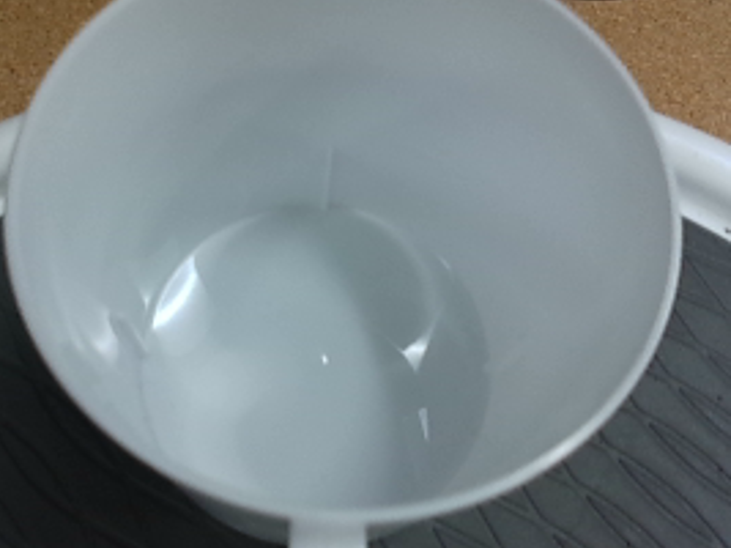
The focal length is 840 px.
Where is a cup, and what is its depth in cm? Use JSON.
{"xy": [343, 217], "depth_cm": 16.5}
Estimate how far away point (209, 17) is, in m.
0.111
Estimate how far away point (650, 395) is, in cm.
16.6
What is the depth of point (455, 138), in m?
0.131
